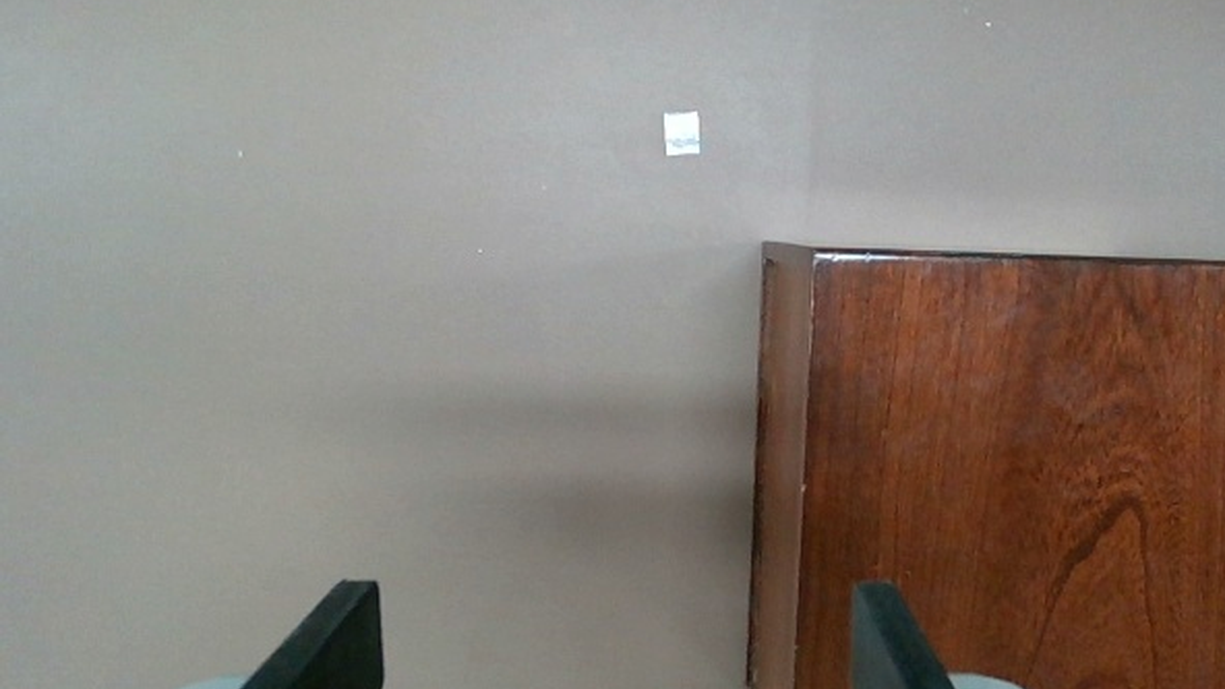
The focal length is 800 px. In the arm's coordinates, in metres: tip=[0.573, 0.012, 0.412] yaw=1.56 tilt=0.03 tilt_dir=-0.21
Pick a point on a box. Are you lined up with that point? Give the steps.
Box: pixel (1056, 505)
Going straight down, the gripper lands at: (658, 327)
Error right in the picture ~ 0.192 m
Error up in the picture ~ -0.059 m
Picture right, in the arm's axes = (cos(yaw), sin(yaw)) = (cos(1.56), sin(1.56)) = (0.011, 1.000)
Picture up, in the arm's axes = (-sin(yaw), cos(yaw)) = (-1.000, 0.011)
Move = error right * picture right + error up * picture up = 0.192 * (0.011, 1.000) + (-0.059) * (-1.000, 0.011) = (0.061, 0.191) m
Goal = tip + move = (0.573, 0.012) + (0.061, 0.191) = (0.634, 0.203) m
Distance to move = sqrt(0.061**2 + 0.191**2) = 0.201 m
Lined up (within 0.02 m)? 0.201 >= 0.02, so no
